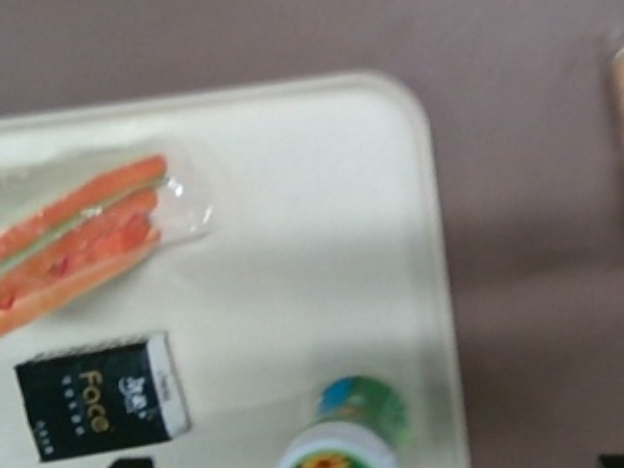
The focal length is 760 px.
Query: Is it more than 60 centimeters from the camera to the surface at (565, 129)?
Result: Nope.
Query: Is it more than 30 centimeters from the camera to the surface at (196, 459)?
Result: Yep.
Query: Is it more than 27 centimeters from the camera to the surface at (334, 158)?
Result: Yep.
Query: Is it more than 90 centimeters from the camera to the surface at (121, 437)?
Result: Nope.
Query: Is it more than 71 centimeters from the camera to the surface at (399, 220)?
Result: Nope.
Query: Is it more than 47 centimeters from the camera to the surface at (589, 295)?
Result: Nope.
